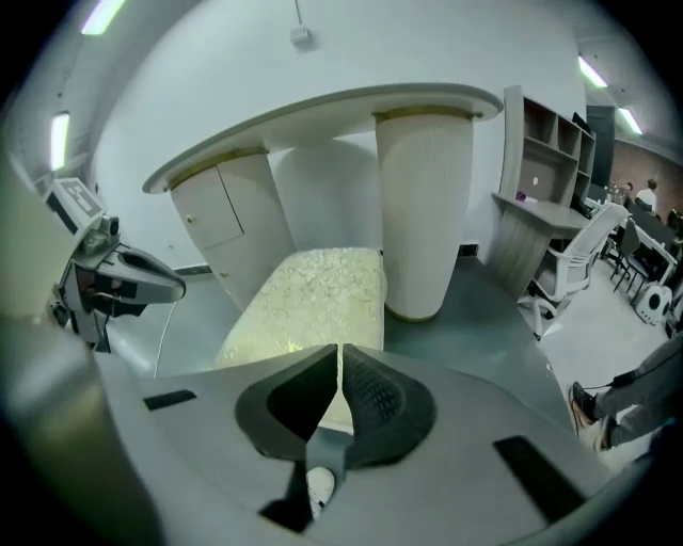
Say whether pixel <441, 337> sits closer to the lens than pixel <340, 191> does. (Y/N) Y
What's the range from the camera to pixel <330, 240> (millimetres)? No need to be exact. ~1010 mm
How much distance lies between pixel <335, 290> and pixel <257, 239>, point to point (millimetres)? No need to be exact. ~406 mm
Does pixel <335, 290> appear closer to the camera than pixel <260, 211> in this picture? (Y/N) Y
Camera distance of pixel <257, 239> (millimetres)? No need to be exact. ~529 mm
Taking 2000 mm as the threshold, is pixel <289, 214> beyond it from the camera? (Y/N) N
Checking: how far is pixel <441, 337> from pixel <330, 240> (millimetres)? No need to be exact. ~804 mm
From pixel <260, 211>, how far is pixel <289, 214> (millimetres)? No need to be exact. ~442 mm
